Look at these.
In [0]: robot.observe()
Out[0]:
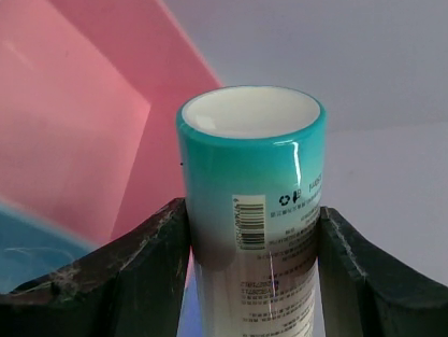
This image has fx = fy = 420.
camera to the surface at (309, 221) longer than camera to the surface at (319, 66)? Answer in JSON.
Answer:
{"answer": false}
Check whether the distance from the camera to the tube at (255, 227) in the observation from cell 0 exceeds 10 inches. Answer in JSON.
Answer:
{"answer": false}
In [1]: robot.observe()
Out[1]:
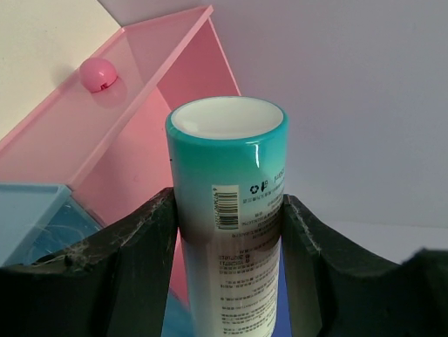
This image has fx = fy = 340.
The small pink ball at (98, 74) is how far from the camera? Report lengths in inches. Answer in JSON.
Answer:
{"answer_in": 7.0}
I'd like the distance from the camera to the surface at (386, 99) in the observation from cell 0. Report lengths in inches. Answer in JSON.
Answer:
{"answer_in": 18.3}
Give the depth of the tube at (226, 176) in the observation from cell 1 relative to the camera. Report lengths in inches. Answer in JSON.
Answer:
{"answer_in": 4.4}
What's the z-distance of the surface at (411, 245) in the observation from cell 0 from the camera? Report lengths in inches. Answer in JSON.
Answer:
{"answer_in": 20.9}
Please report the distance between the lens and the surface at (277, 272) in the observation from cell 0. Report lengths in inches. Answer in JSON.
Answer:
{"answer_in": 5.1}
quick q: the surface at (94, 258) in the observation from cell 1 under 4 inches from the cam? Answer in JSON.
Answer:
{"answer": true}
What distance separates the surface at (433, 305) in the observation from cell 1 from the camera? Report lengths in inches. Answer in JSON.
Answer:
{"answer_in": 1.4}
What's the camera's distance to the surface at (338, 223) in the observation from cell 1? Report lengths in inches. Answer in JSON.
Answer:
{"answer_in": 23.3}
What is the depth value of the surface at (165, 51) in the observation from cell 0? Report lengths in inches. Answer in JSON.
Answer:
{"answer_in": 11.4}
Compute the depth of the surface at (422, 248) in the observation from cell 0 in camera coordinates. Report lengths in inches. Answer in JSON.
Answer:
{"answer_in": 20.7}
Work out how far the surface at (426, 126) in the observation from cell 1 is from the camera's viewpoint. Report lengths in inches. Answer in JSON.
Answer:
{"answer_in": 11.2}
